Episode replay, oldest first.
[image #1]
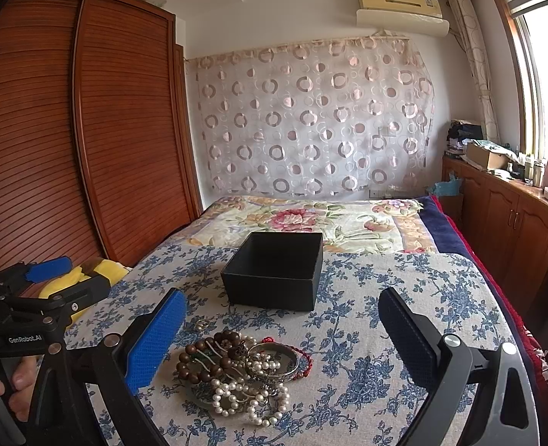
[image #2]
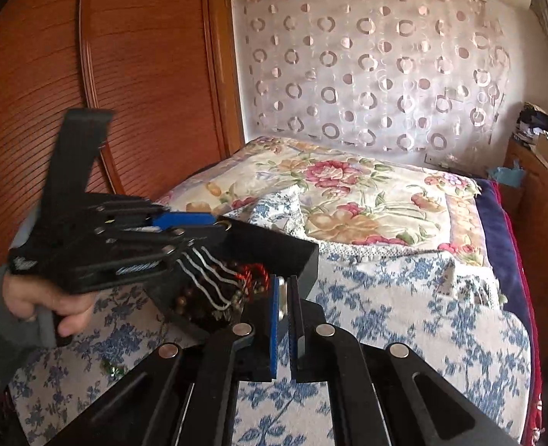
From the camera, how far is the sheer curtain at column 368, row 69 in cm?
144.8 centimeters
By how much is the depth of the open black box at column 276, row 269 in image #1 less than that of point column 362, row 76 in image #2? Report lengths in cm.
111.3 centimeters
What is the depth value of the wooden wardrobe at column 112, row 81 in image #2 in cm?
63.4 centimeters
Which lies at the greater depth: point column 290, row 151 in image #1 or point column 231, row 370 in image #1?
point column 290, row 151 in image #1
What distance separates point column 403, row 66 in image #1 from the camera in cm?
152.5 centimeters
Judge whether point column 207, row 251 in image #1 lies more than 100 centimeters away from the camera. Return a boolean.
false
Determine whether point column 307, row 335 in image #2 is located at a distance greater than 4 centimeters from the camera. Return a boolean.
true
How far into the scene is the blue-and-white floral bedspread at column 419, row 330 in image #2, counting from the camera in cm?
18.4 centimeters
